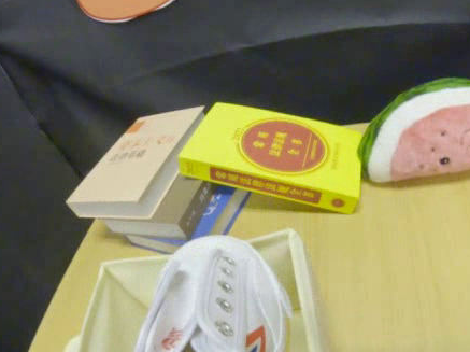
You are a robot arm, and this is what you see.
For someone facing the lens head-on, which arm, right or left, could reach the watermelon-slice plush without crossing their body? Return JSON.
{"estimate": "left"}
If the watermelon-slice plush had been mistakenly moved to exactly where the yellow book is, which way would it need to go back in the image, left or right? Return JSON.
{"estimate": "right"}
